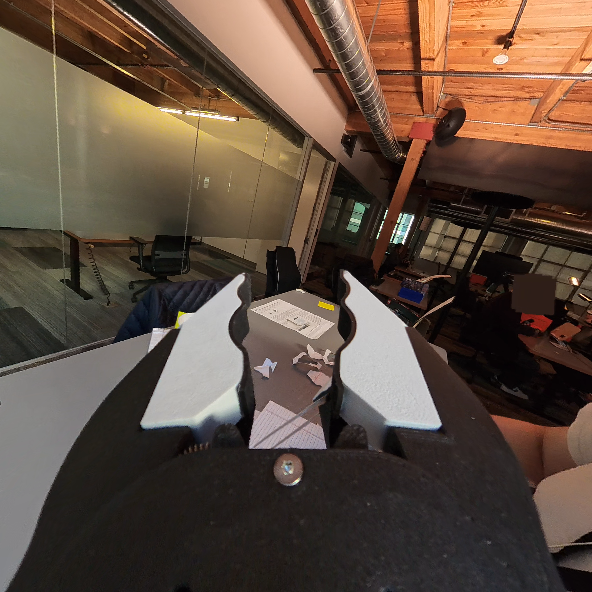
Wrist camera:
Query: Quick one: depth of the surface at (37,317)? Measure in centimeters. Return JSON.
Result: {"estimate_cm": 216.8}
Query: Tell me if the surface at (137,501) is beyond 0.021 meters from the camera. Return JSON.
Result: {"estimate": true}
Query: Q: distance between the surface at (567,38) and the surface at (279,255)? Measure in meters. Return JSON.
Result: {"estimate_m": 3.228}
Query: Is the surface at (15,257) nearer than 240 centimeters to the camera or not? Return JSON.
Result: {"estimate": false}
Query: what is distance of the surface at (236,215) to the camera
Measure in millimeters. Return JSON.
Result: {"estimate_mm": 2894}
